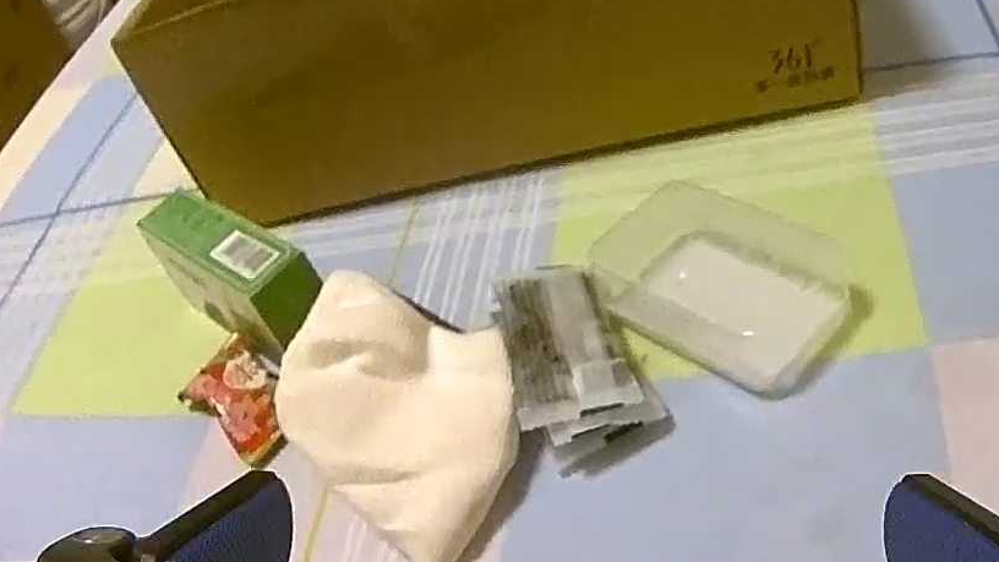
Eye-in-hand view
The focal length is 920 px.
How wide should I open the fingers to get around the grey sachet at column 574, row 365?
4 centimetres
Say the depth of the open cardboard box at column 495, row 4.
38 centimetres
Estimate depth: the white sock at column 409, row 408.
31 centimetres
